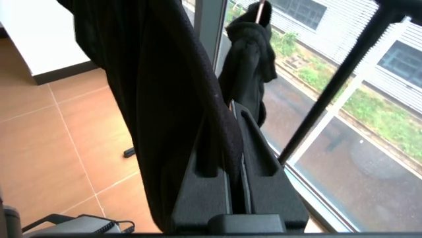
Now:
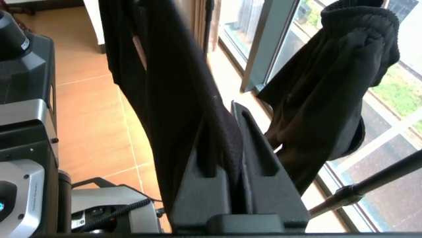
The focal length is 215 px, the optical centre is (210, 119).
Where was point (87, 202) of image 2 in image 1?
out of view
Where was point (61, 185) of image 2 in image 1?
[10, 220]
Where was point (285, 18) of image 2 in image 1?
[216, 30]
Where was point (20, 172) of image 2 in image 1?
out of view
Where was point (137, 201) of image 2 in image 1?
[100, 227]
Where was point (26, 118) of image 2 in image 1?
out of view
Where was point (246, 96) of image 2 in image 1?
hidden
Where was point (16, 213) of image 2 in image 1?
out of view
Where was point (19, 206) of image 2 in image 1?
out of view
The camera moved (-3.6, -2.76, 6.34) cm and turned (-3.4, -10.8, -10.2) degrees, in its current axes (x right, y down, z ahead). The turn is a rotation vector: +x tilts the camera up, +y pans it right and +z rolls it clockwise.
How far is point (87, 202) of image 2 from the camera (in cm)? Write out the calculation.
Match in image 1: out of view, so can't triangulate
Estimated depth ≈ 81.2 cm
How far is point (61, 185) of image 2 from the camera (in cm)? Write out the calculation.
Match in image 1: (10, 220)
Lens distortion: small
With the camera's turn undone = (10, 220) rotated by (3.4, 10.8, 10.2) degrees = (67, 165)
Parallax in y = 165 - 185 = -20 px
Pixels from centre = 165 - 119 = 46 px
Depth = (focal length * move down - pixels from centre * move ahead) / parallax = (215 * (-2.76) - 46 * 6.34) / (-20) = (-593.4 - 291.64) / (-20) = -885.04 / (-20) = 44.3 cm
